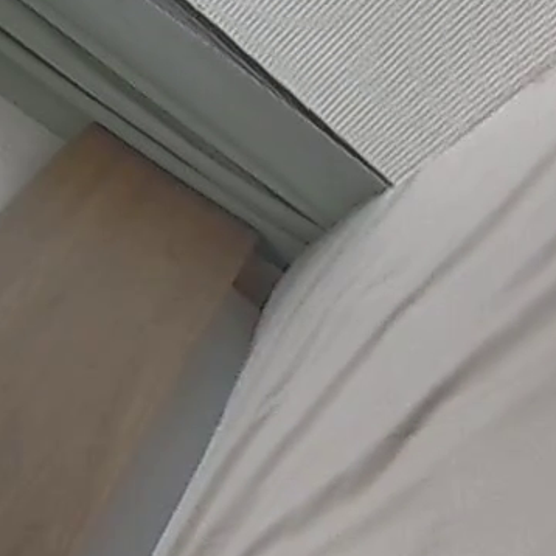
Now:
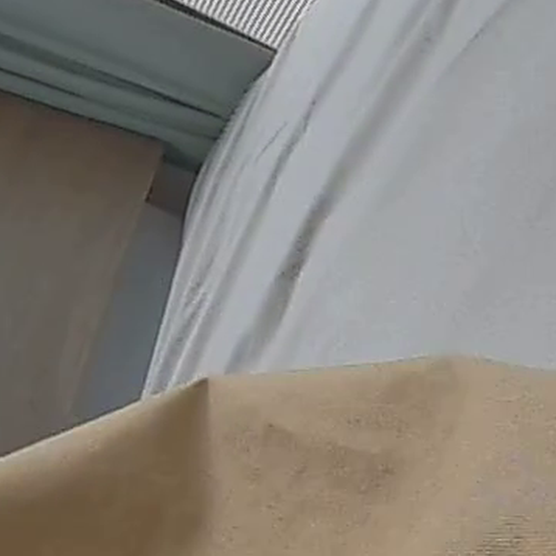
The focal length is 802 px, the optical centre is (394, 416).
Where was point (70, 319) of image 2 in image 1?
[140, 380]
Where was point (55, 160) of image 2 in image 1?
[157, 224]
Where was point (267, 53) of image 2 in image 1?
[382, 184]
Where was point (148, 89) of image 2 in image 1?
[260, 182]
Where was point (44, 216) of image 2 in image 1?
[137, 275]
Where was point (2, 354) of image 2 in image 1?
[71, 398]
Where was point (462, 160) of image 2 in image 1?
out of view
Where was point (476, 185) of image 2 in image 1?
out of view
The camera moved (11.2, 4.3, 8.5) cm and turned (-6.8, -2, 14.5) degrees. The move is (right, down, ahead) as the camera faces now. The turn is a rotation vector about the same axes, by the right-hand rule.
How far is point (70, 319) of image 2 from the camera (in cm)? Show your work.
In image 1: (140, 380)
Lens distortion: too large to triangulate
Estimated depth: about 117.1 cm
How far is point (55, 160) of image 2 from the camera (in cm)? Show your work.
In image 1: (157, 224)
Lens distortion: too large to triangulate
Estimated depth: about 129.2 cm
